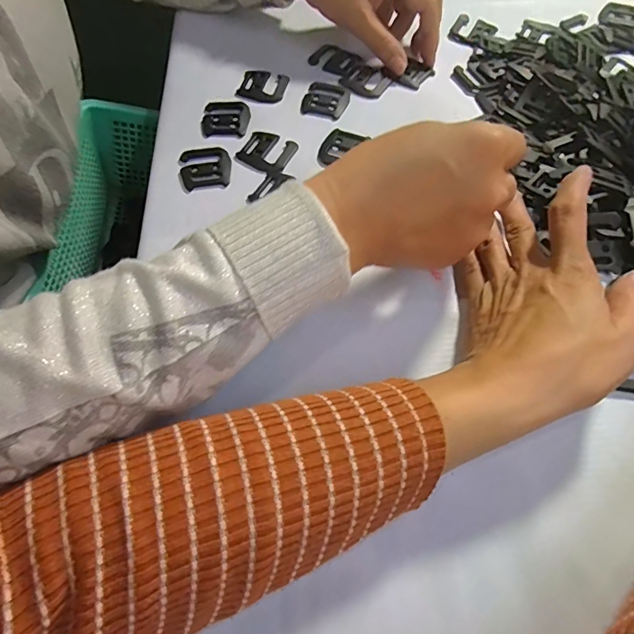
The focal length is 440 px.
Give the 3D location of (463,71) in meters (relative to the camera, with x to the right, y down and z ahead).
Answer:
(0.130, -0.217, 0.386)

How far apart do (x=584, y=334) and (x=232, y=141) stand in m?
0.276

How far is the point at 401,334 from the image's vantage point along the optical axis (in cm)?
26.2

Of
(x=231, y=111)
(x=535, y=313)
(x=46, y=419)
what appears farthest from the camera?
(x=231, y=111)

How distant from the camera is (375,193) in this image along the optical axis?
0.201 m

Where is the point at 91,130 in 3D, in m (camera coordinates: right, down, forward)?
(-0.242, -0.200, 0.468)

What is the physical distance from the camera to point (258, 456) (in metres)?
0.169

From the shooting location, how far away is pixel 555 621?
0.194m

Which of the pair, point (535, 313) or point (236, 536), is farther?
point (535, 313)

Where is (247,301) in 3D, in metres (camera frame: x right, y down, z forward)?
(-0.029, -0.006, 0.185)

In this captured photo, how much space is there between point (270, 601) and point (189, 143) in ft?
1.004

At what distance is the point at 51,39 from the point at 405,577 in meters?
0.437

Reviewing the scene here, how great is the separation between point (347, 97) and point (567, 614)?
372mm

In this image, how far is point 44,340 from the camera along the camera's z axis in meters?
0.158

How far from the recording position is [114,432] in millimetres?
177

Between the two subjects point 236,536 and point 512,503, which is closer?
point 236,536

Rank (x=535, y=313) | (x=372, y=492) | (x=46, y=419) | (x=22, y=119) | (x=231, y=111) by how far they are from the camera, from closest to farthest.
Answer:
1. (x=46, y=419)
2. (x=372, y=492)
3. (x=535, y=313)
4. (x=22, y=119)
5. (x=231, y=111)

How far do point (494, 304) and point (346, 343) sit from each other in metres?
0.085

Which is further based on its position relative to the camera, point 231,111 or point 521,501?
point 231,111

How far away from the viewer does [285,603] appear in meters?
0.198

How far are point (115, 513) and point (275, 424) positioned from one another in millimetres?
65

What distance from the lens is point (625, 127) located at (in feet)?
1.067

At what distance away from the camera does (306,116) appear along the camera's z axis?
1.179ft
